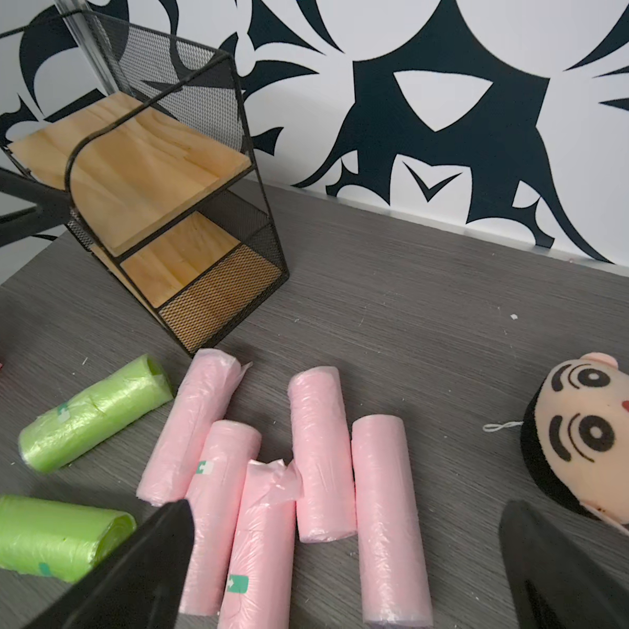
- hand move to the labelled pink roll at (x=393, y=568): right: 0.029 m, down: 0.177 m, forward: 0.090 m
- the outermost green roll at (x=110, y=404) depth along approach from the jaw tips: 0.220 m
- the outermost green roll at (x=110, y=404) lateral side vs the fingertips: left
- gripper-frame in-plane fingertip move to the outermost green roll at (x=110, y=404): left: 0.248 m, down: 0.147 m
